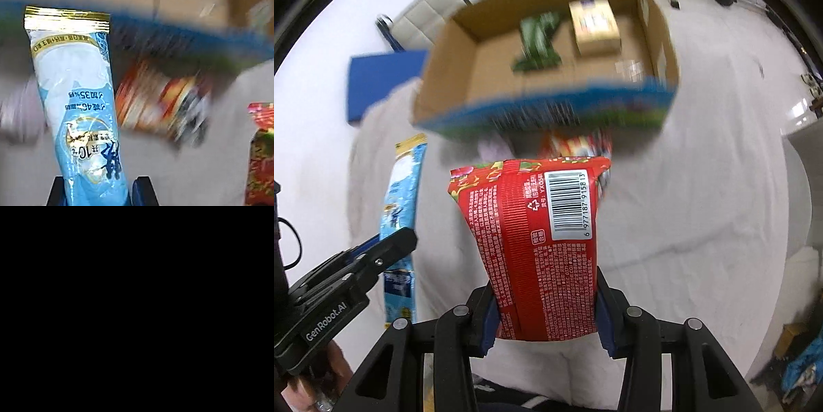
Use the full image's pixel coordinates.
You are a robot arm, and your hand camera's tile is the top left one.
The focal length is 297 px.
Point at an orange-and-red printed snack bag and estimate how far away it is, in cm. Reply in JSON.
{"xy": [157, 100], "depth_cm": 31.8}
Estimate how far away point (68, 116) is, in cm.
11.9
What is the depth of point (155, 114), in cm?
31.8
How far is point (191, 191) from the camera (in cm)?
31.6
